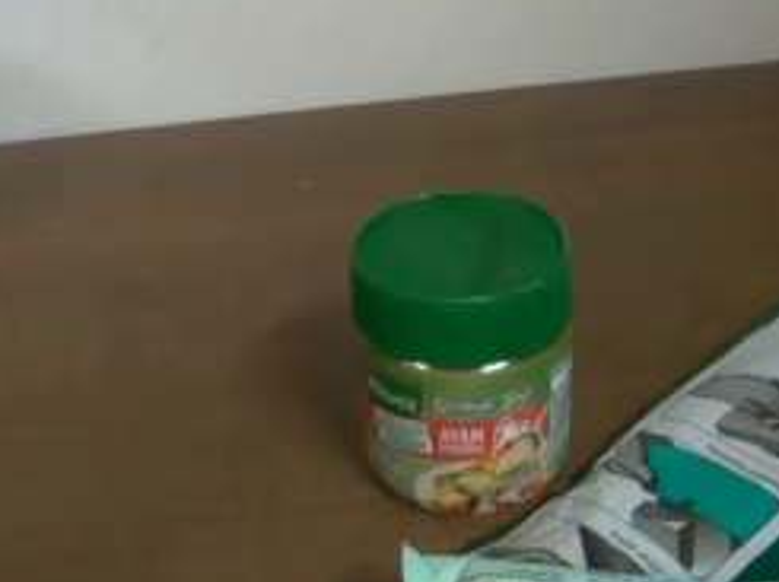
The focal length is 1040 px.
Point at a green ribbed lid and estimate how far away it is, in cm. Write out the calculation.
Location: (459, 262)
Edge pixels: (354, 281), (570, 281)
Apparent span = 570 - 354 = 216 px
Real span ≈ 6.1 cm
Distance = focal length × real span / apparent span = 1040 × 6.1 / 216 = 29.4 cm
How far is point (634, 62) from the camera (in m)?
0.61
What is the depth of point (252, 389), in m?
0.40
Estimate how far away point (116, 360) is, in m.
0.42
